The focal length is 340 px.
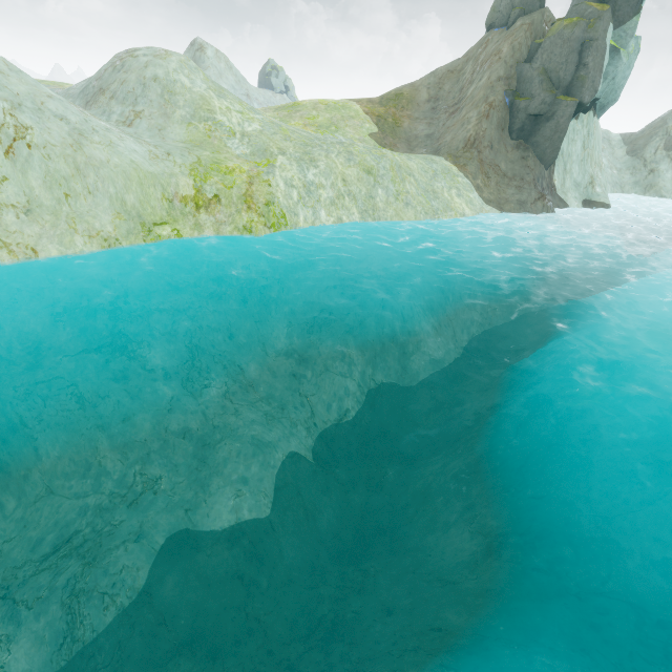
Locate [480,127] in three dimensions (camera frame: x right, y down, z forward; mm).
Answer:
(12582, -18164, 29281)

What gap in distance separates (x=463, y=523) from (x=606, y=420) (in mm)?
5354

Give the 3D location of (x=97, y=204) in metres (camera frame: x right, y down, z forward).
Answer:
(-10.19, -5.62, 14.34)

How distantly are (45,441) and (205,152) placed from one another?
15.7m

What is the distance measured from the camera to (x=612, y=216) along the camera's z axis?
34.1 meters

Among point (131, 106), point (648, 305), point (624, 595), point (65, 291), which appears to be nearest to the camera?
point (624, 595)

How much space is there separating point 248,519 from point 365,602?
199 inches

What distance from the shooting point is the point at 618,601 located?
22.6ft

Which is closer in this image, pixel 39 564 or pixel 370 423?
pixel 39 564

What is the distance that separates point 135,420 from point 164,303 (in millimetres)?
4740

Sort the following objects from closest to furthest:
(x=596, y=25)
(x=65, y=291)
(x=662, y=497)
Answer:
(x=662, y=497), (x=65, y=291), (x=596, y=25)

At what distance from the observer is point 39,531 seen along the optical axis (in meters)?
10.1

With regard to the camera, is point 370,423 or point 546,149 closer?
point 370,423

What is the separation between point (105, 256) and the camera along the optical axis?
13844mm

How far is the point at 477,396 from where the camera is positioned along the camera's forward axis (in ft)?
52.3

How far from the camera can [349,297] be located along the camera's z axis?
58.3 feet

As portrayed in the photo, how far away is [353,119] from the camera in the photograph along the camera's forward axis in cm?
3173

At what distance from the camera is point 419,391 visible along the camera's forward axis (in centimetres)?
1788

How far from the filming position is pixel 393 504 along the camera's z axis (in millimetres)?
14312

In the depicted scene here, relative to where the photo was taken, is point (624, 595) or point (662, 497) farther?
point (662, 497)

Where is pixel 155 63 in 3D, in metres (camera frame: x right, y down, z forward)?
(-10.58, -16.02, 19.75)

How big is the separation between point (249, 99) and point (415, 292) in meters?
59.9

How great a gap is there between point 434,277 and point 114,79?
22.4 m
